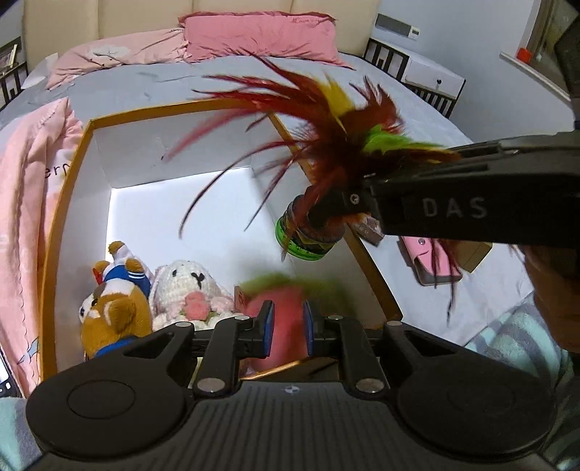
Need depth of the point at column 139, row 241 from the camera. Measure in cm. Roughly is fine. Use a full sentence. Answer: The distance from the camera to the point at column 139, row 241 comes out to 29 cm.
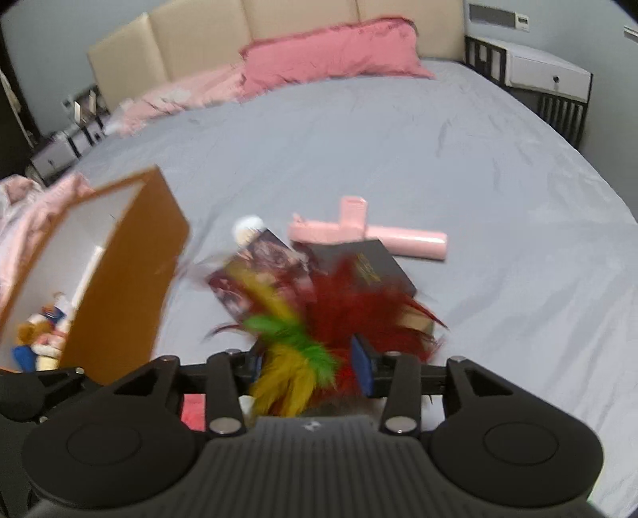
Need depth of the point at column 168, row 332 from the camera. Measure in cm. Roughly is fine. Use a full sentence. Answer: The distance from the camera to the point at column 168, row 332 comes out to 31 cm.
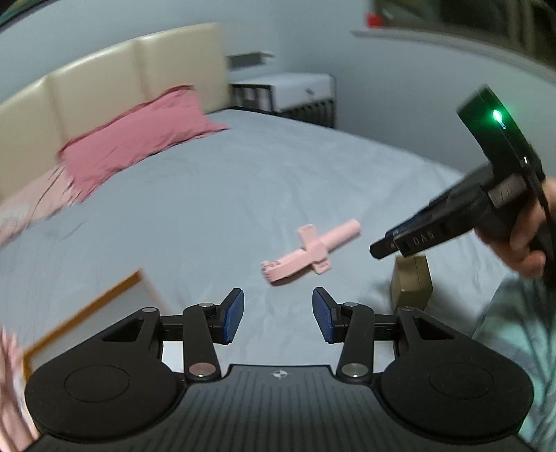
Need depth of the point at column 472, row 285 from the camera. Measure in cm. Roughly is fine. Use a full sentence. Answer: The distance from the camera to the point at column 472, row 285 comes out to 33 cm.
